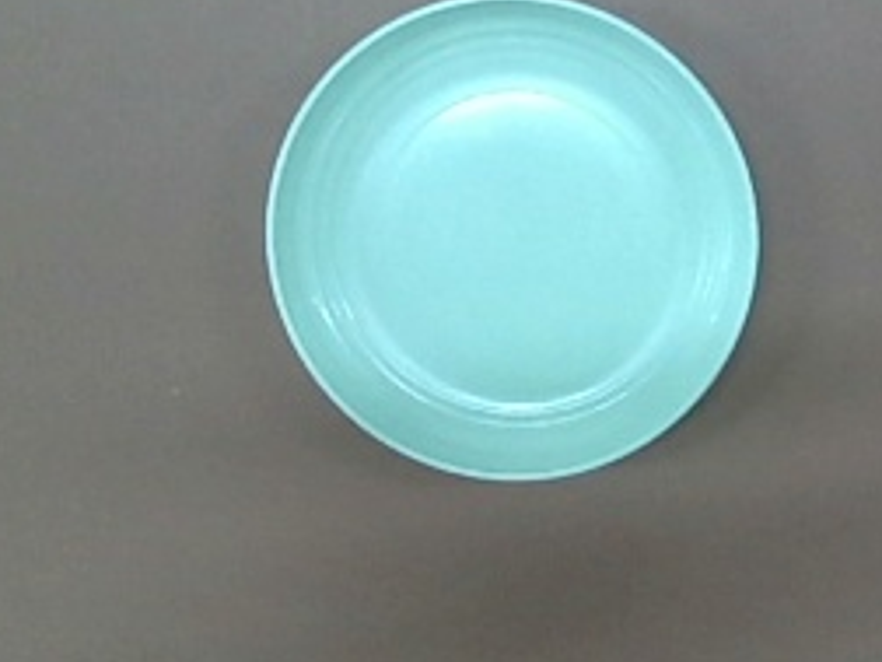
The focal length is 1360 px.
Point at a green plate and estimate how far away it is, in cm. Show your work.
Location: (512, 236)
Edge pixels: (264, 238), (757, 238)
Apparent span = 757 - 264 = 493 px
Real span ≈ 19.9 cm
Distance from the camera = focal length × real span / apparent span = 1360 × 19.9 / 493 = 54.9 cm
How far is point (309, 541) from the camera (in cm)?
59.3
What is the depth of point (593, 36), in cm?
53.9
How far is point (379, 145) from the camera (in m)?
0.556
